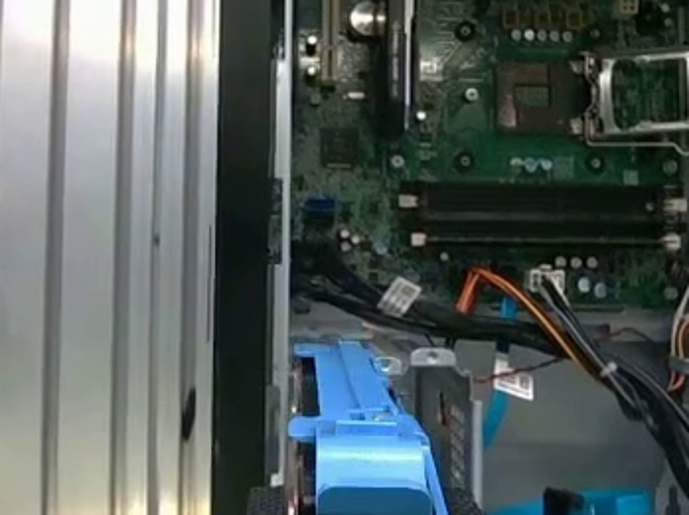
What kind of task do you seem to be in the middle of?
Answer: Working inside an open desktop computer
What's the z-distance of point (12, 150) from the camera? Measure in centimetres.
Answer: 44.7
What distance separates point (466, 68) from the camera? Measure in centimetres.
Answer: 44.5
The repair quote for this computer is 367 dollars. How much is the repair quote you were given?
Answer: 367 dollars
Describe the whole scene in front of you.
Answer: An open computer case shows a green circuit board with dark memory slots and a metal socket frame. Bundles of black, orange and white cables run below the board, near a light blue plastic part. A ridged silver metal surface fills the left side of the view.
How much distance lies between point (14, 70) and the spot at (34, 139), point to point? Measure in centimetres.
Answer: 4.3
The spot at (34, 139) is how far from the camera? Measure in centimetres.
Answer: 44.8
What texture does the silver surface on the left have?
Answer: Long vertical ridges and grooves
